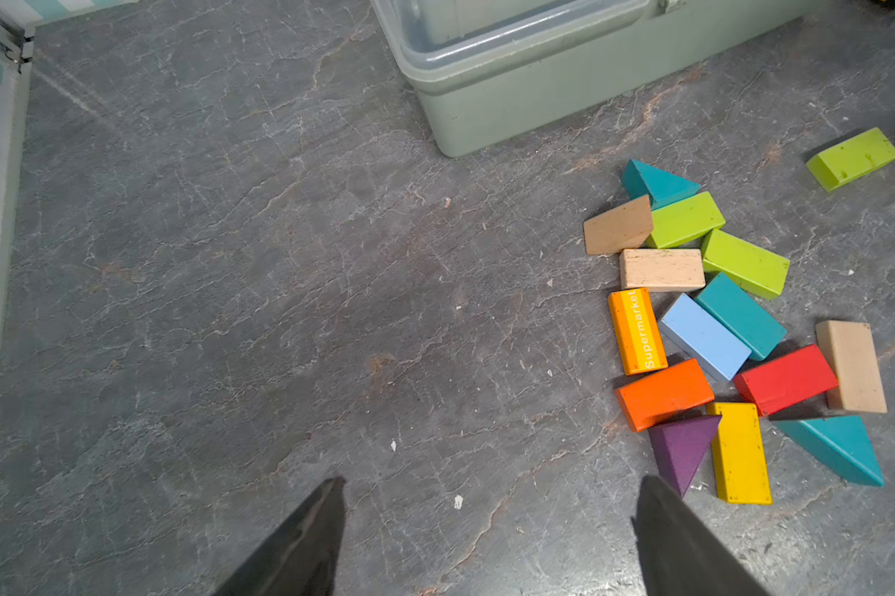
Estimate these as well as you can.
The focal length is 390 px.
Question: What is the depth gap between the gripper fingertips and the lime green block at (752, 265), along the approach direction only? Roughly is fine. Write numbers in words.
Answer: twenty-one centimetres

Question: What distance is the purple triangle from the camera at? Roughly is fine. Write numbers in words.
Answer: twenty-five centimetres

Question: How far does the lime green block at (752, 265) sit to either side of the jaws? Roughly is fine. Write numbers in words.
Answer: right by twenty centimetres

